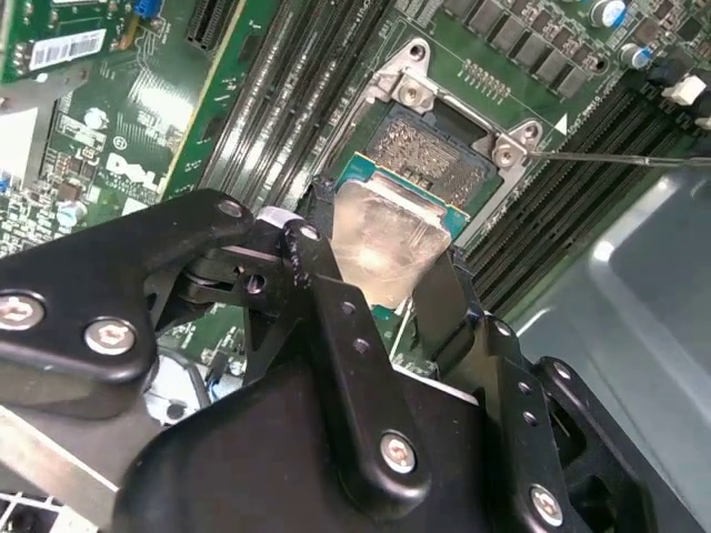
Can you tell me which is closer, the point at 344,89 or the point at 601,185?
the point at 344,89

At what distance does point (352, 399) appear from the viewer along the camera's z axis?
67 millimetres

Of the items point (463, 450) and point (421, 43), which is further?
point (421, 43)

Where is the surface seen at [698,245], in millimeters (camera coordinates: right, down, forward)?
(132, -7, 166)

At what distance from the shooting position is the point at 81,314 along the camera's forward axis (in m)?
0.061

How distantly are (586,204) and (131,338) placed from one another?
19.0 cm

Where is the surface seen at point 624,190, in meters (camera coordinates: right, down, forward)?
(0.118, -0.032, 0.189)

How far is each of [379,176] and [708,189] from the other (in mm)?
136

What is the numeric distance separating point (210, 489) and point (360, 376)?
2.8 centimetres

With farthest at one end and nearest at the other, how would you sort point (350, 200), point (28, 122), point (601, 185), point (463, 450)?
point (601, 185) > point (28, 122) > point (350, 200) > point (463, 450)

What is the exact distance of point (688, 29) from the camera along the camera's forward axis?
156 millimetres

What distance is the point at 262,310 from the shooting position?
10.8 centimetres

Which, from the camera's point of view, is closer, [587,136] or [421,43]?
[421,43]

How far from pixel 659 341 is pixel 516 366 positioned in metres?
0.097

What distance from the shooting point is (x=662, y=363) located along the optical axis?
0.157 metres

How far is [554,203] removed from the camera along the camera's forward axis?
188 millimetres

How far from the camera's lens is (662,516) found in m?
0.080

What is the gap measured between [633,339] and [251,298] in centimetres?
14.9

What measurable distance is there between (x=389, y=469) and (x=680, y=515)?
0.213 feet

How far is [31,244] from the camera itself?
0.648 feet

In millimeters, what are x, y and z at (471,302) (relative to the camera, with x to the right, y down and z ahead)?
(35, 11, 129)

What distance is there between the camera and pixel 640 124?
17.2 cm

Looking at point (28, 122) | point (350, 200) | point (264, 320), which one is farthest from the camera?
point (28, 122)
